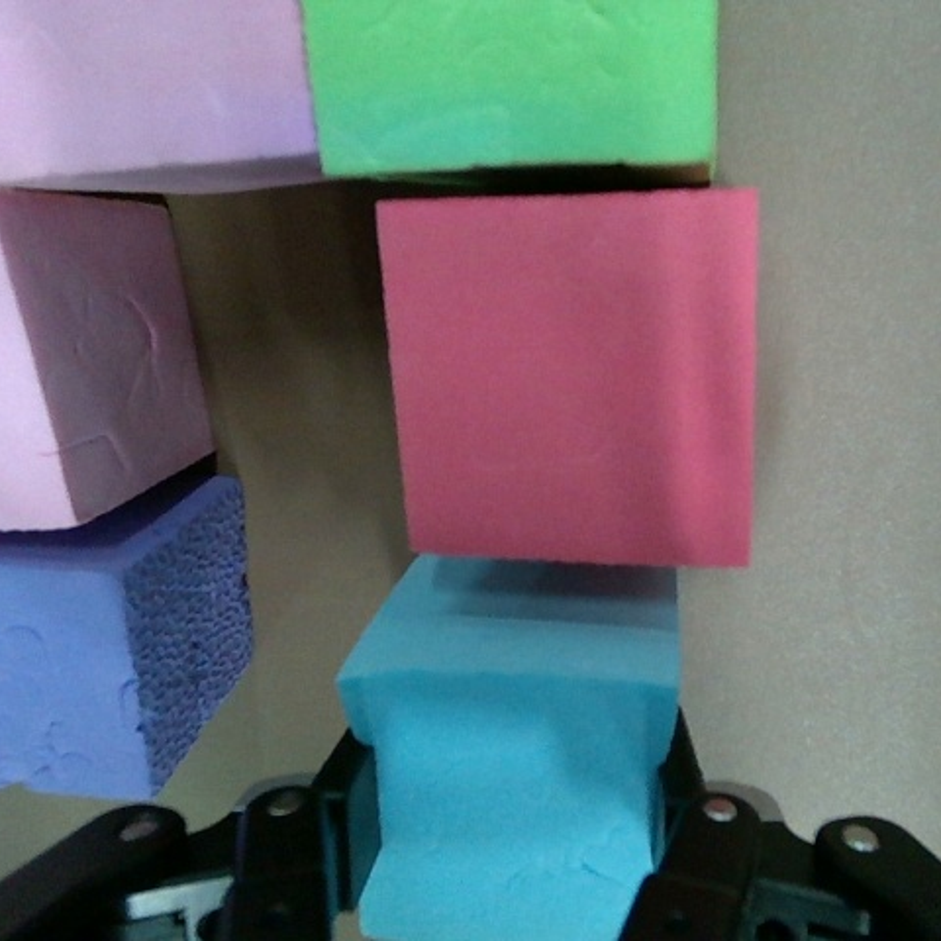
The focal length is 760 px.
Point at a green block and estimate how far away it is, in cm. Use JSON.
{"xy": [428, 87], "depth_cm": 10.9}
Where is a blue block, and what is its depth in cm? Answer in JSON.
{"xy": [510, 687], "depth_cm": 13.4}
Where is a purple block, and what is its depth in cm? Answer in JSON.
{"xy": [161, 97], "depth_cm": 11.6}
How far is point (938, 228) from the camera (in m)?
0.156
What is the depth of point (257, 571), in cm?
21.2
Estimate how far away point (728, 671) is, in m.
0.197
